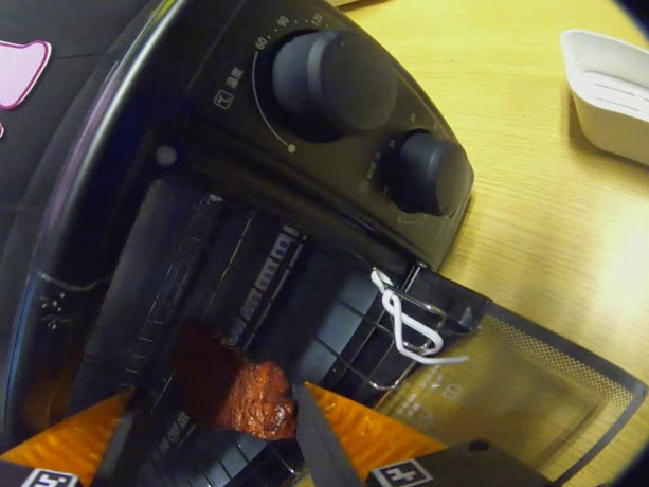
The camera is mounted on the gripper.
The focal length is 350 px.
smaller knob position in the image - x=426, y=172
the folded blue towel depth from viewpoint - Not in view
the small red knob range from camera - Not in this picture
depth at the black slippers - Black slippers not visible
